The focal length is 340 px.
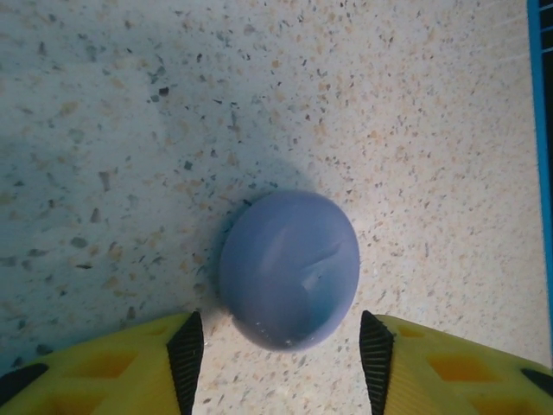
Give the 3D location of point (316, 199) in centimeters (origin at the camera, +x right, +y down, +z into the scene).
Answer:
(1.2, -0.2, 10.1)

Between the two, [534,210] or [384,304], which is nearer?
[384,304]

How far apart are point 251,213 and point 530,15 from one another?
0.32 m

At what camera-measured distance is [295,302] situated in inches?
3.68

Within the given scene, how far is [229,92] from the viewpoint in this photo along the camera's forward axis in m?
0.10

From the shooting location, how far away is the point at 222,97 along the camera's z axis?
3.91 inches

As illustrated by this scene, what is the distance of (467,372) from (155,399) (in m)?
0.06

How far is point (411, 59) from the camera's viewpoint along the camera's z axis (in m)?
0.16

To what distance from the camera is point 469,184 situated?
0.21 meters

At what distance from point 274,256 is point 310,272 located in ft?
0.04

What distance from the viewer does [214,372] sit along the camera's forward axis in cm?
10.2

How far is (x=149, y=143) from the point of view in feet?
0.28

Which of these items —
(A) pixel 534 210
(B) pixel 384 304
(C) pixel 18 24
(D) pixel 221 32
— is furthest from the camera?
(A) pixel 534 210

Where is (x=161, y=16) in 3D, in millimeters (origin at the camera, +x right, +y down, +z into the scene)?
(-30, -50, 87)

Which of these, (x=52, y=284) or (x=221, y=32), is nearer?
(x=52, y=284)

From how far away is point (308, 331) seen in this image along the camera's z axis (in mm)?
98

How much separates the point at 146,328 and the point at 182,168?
1.65 inches

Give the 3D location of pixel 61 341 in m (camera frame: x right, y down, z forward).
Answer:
(-0.049, 0.031, 0.076)

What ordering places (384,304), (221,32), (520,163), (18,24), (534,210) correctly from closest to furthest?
(18,24) < (221,32) < (384,304) < (520,163) < (534,210)

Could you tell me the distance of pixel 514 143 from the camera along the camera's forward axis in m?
0.26

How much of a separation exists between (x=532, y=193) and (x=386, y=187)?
0.22 meters

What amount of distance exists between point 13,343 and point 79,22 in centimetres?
7.2

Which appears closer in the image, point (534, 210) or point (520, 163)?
point (520, 163)
